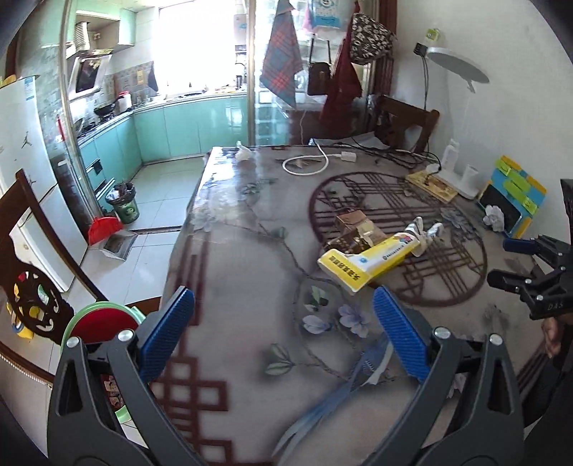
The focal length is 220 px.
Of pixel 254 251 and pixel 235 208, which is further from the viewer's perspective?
pixel 235 208

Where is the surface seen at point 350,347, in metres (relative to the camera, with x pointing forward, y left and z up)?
(0.223, -0.076, -0.145)

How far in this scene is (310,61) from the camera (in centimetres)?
89.8

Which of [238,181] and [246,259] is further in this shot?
[238,181]

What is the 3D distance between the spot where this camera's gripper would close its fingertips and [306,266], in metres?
0.20

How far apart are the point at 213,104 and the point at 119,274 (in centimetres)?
200.0

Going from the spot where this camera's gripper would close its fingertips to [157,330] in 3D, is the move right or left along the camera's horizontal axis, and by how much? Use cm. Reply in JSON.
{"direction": "left", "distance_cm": 5.0}

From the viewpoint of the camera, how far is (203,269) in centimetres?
30.9

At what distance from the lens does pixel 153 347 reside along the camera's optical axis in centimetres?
6.2

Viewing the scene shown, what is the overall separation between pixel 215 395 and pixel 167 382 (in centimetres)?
5.8

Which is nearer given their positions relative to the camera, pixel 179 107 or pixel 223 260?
pixel 223 260

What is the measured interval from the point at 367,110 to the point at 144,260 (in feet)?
5.49

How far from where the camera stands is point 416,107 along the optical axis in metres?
0.79

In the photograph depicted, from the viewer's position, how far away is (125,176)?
1.96 m

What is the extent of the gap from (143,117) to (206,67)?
1018 mm

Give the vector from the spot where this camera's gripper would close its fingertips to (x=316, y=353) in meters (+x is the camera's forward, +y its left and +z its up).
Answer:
(0.089, -0.036, -0.112)

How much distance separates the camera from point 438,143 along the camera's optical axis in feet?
2.35

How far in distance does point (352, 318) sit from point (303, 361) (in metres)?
0.08

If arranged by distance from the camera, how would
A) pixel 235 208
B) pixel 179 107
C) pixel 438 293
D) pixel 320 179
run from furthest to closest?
1. pixel 179 107
2. pixel 320 179
3. pixel 235 208
4. pixel 438 293

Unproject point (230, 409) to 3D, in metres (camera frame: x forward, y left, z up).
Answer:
(0.162, 0.057, -0.190)

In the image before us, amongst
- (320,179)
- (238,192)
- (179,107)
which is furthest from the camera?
(179,107)

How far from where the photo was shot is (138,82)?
6.711 feet

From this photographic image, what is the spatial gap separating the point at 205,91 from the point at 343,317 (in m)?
2.90

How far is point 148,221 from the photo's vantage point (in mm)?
1545

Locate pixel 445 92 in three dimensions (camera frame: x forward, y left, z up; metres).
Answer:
(0.596, -0.652, 0.541)

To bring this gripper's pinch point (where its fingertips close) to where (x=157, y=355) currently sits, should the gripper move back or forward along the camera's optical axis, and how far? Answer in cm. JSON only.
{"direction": "back", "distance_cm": 6.7}

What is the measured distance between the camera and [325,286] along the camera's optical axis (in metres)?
0.29
